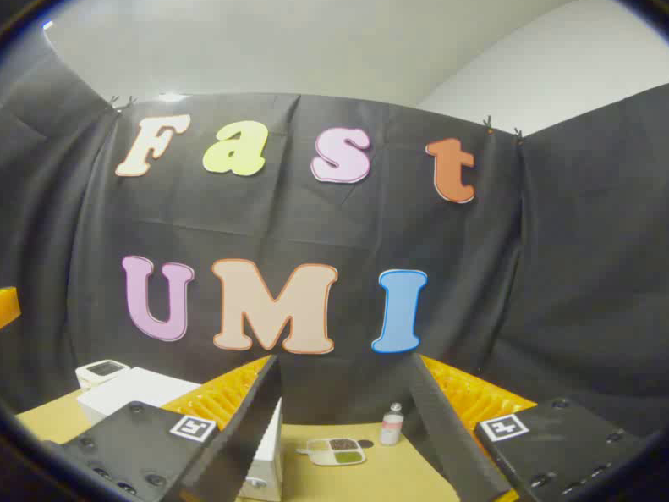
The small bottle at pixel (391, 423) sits 63 centimetres from the camera.
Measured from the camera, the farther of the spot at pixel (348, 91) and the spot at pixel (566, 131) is the spot at pixel (348, 91).
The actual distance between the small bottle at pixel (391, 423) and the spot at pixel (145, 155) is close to 129 centimetres.
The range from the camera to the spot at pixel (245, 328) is 75 centimetres.
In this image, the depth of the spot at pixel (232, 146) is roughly 79 centimetres.
